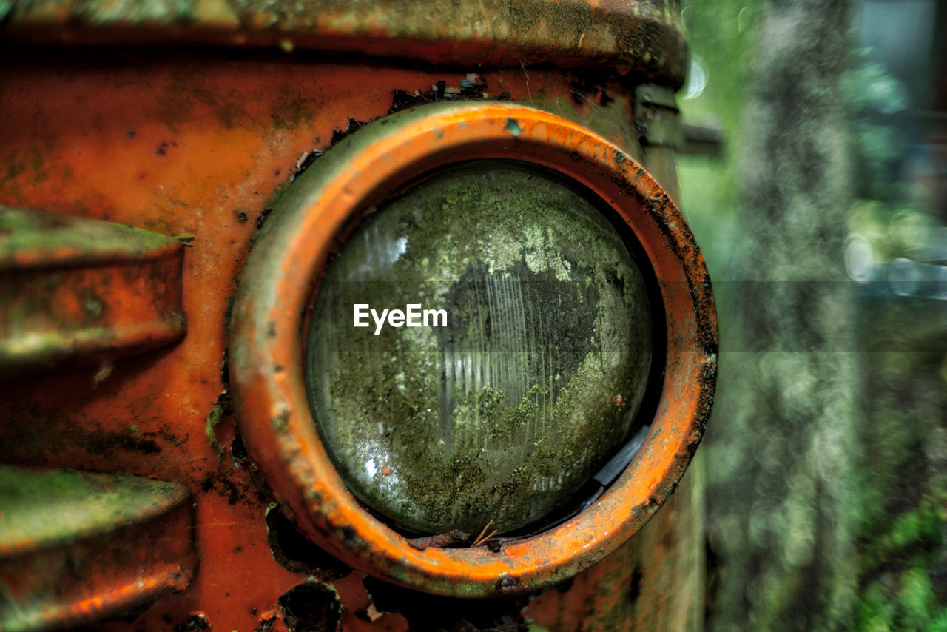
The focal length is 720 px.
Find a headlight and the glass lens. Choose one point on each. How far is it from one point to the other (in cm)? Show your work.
Headlight: pixel (481, 368), depth ~ 31.0 cm
Glass lens: pixel (476, 351), depth ~ 30.9 cm
Difference across the image ~ 0.8 cm
Depth difference = 31.0 - 30.9 = 0.1 cm
Distance = sqrt(difference across the image**2 + depth difference**2) = sqrt(0.8**2 + 0.1**2) = 0.8 cm
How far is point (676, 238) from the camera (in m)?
0.33
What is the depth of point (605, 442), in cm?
34.5
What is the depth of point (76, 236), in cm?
25.5
